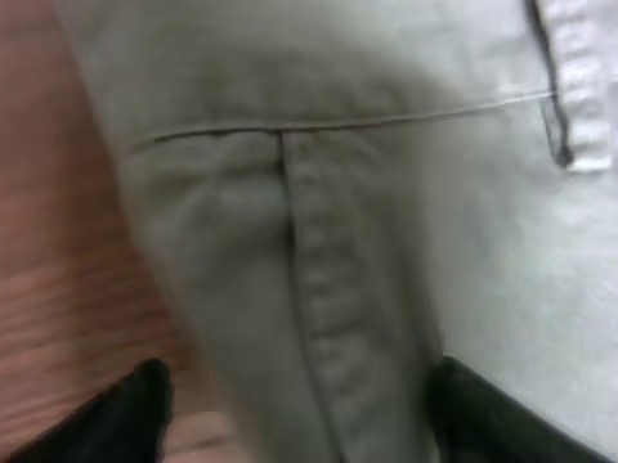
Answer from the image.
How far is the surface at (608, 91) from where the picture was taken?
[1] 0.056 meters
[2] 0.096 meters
2
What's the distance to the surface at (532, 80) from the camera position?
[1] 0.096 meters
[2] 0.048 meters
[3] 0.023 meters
1
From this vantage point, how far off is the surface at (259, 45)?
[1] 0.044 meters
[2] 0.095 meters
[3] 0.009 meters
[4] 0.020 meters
2
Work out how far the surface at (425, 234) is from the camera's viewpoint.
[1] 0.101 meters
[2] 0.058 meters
1
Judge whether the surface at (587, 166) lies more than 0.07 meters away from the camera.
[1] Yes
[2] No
1
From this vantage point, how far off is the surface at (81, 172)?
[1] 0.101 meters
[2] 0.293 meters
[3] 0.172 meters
1
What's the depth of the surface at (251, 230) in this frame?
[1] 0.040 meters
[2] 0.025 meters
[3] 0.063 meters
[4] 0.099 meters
4
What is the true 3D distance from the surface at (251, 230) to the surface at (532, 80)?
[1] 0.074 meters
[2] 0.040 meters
1
